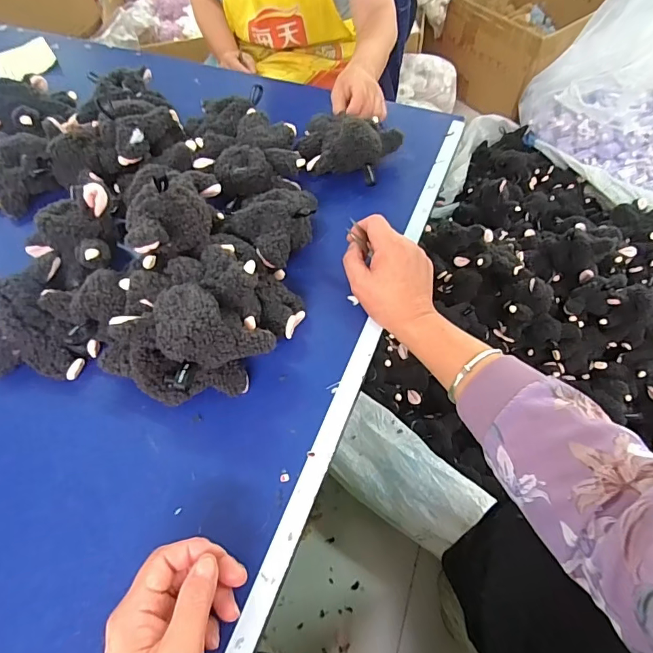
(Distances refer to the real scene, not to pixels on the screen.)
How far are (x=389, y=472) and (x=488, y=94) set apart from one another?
1.27 meters

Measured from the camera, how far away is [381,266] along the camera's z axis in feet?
1.42

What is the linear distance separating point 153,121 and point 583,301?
0.81m

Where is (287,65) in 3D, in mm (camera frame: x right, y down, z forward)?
(-81, -540, 905)

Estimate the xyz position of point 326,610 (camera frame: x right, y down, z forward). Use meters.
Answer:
(0.001, 0.509, 0.784)

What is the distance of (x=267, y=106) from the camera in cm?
69.4

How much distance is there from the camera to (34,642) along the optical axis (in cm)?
33.3

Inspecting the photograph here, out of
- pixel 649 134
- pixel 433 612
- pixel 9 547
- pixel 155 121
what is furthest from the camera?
pixel 649 134

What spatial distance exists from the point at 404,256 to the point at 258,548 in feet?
0.96

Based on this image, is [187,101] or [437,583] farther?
[437,583]

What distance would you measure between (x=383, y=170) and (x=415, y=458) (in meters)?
0.46

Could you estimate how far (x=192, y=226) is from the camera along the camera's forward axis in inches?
16.67

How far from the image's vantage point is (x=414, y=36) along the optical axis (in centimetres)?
125.6

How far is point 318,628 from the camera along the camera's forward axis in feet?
2.53

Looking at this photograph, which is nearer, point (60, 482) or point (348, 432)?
point (60, 482)

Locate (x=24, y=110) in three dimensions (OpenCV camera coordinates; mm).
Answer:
(-420, -300, 608)

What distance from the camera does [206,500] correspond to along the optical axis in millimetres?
382

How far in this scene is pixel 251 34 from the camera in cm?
89.4

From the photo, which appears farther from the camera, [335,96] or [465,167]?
[465,167]

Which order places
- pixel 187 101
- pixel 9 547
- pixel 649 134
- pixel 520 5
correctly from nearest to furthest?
pixel 9 547 → pixel 187 101 → pixel 649 134 → pixel 520 5

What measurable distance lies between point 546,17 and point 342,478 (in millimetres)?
1775

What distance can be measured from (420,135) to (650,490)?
51.2 centimetres

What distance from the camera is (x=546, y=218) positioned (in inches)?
44.59
